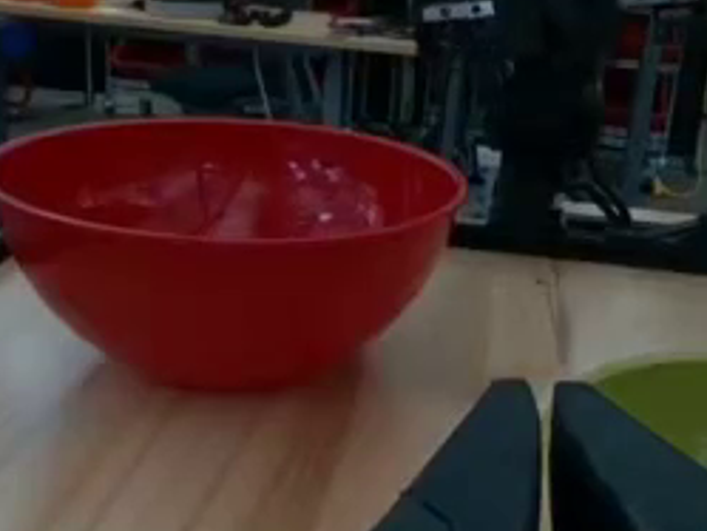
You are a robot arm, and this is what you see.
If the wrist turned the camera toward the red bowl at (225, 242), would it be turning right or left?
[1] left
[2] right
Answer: [1] left
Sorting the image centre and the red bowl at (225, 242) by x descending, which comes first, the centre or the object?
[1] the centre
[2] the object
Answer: [1] the centre
